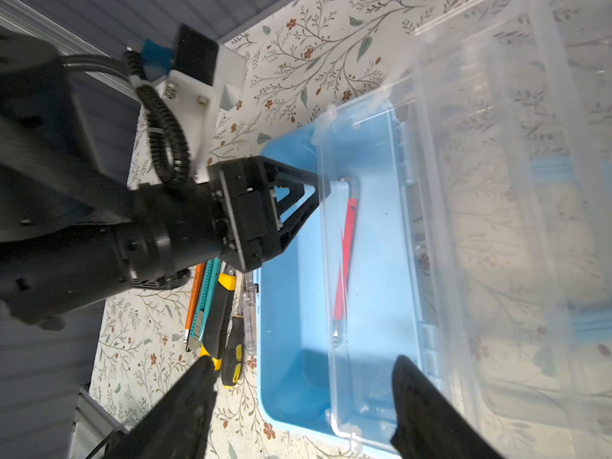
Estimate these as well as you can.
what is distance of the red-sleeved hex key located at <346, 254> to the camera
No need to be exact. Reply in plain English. The range from the camera to the red-sleeved hex key located at <346, 254> is 29cm.
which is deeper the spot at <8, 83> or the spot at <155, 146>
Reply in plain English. Between the spot at <8, 83> and the spot at <155, 146>, the greater distance from the camera belongs to the spot at <155, 146>.
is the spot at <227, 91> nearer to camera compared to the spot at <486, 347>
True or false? true
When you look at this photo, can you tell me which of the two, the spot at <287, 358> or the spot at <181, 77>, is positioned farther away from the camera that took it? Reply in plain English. From the camera's viewpoint, the farther of the spot at <287, 358> and the spot at <181, 77> is the spot at <287, 358>.
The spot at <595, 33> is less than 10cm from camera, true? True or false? false
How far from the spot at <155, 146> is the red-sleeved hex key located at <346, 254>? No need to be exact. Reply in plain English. As the crow flies, the red-sleeved hex key located at <346, 254> to the spot at <155, 146> is 21cm.
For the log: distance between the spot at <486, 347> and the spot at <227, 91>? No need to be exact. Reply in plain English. The segment joining the spot at <486, 347> and the spot at <227, 91> has a length of 27cm.
